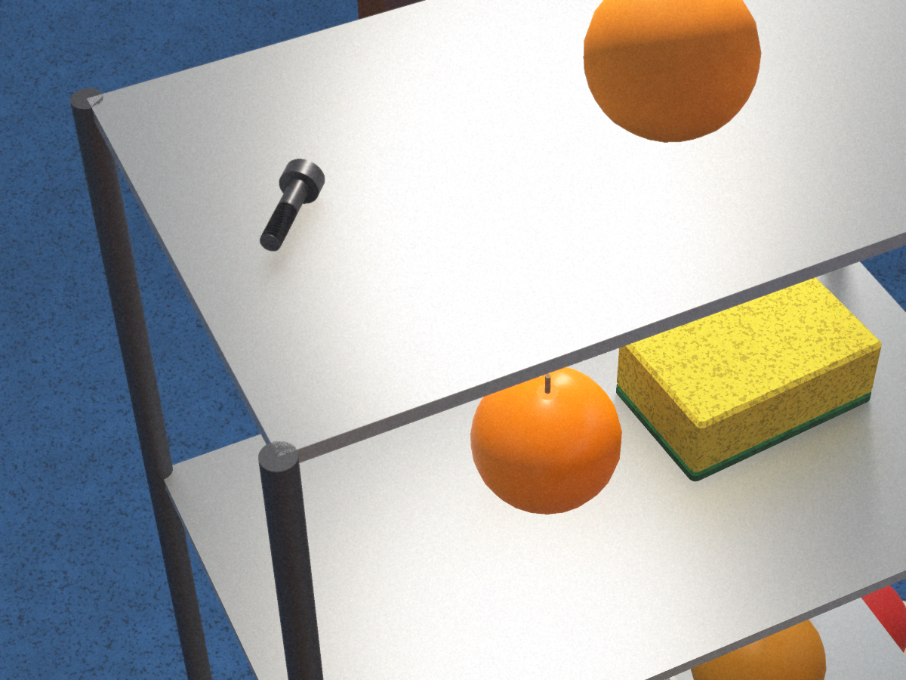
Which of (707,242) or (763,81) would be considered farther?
(763,81)

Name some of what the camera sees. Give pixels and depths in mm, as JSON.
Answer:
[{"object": "bolt", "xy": [296, 193], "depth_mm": 670}]

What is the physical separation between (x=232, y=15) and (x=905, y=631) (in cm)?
233.0

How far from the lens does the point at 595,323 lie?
638mm

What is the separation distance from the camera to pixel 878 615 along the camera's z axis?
1.289m

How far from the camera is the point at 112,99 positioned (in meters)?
0.726

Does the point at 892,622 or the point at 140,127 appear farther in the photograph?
the point at 892,622

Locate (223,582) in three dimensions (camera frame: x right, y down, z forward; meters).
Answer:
(-0.103, 0.108, 0.840)

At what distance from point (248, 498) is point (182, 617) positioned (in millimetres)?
119

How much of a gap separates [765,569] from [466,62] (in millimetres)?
271

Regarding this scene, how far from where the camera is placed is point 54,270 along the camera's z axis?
2.921 meters

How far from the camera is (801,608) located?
0.826 metres

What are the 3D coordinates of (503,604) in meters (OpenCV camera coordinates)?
(0.022, 0.116, 0.830)

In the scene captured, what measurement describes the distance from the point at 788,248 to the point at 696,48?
0.077 m

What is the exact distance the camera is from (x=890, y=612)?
4.243 ft

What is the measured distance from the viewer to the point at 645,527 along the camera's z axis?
858 mm

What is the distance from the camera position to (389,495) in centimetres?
87.4

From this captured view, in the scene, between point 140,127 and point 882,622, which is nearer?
point 140,127
